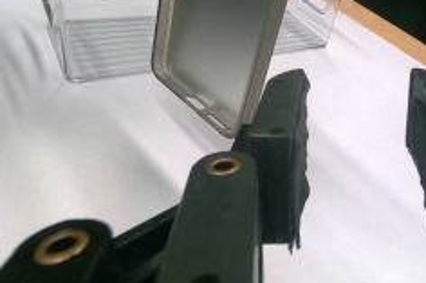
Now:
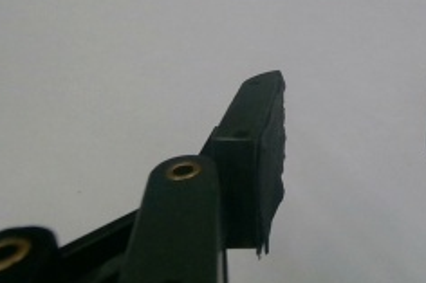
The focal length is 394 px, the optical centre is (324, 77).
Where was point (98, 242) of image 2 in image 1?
on the gripper
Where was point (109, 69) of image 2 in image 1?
hidden
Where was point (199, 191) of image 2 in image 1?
on the gripper
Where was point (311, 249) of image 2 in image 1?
out of view
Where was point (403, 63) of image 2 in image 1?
out of view
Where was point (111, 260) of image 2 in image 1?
on the gripper
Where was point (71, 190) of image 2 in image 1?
out of view
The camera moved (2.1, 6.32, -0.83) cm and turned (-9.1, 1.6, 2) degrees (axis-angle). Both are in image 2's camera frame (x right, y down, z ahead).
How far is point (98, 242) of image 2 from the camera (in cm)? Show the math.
In image 1: it moves with the camera, so can't triangulate
Depth ≈ 6.0 cm
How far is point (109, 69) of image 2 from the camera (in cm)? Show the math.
In image 1: hidden, so can't triangulate
Depth ≈ 21.5 cm
